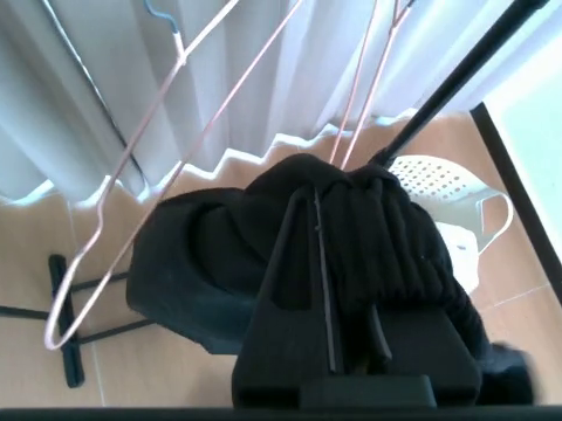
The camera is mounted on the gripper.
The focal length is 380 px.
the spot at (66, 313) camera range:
119 centimetres
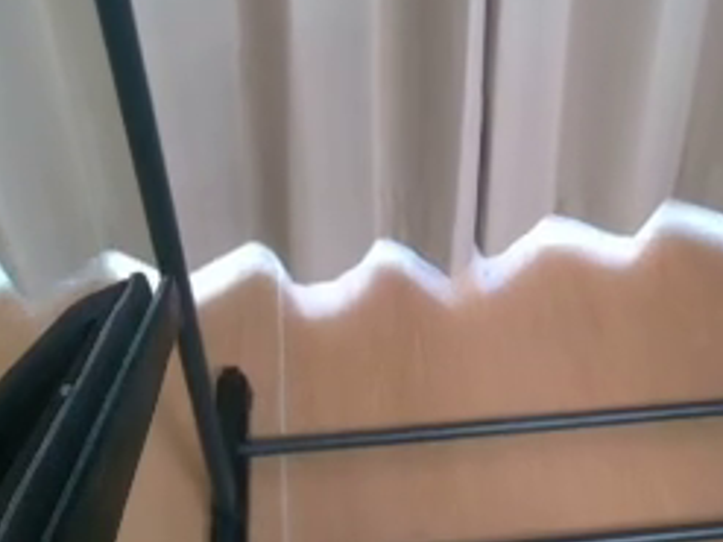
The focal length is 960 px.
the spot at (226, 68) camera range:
113 centimetres
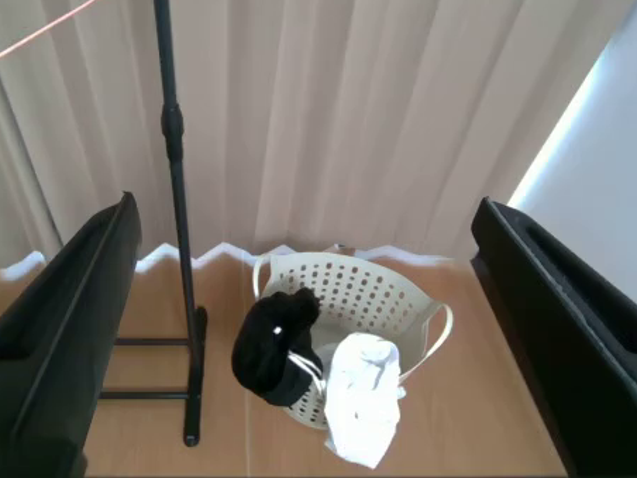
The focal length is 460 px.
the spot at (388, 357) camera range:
104 centimetres
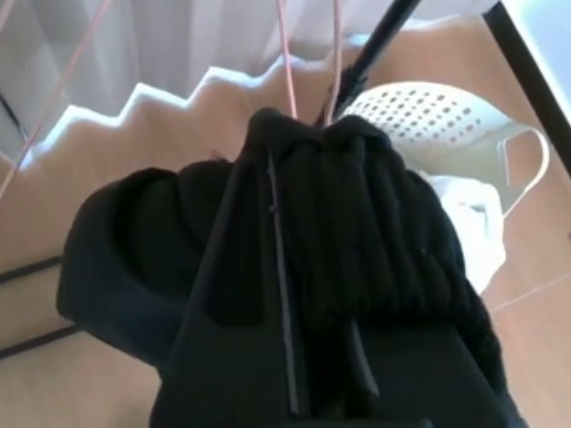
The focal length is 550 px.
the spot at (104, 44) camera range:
105 centimetres
